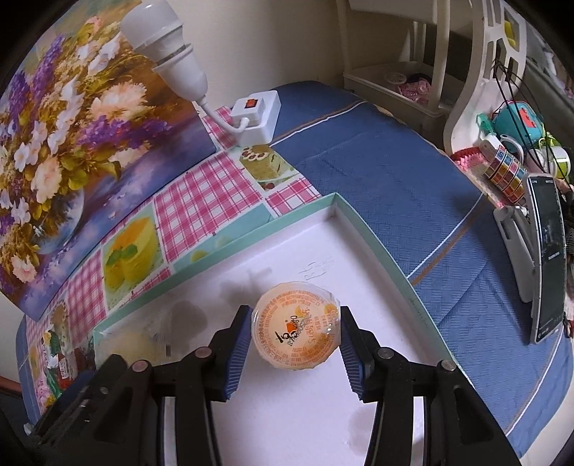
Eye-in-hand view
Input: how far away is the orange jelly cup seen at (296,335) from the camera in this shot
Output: Roughly 109 millimetres.
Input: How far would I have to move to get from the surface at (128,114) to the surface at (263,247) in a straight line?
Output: Roughly 252 millimetres.
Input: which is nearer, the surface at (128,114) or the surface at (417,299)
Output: Going with the surface at (417,299).
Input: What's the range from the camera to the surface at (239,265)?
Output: Somewhere near 195 millimetres.
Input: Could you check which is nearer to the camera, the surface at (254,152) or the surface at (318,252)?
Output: The surface at (318,252) is nearer.
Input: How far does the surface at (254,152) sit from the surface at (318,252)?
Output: Roughly 167 millimetres in a straight line.
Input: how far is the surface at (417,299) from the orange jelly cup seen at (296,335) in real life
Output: It comes to 87 millimetres.
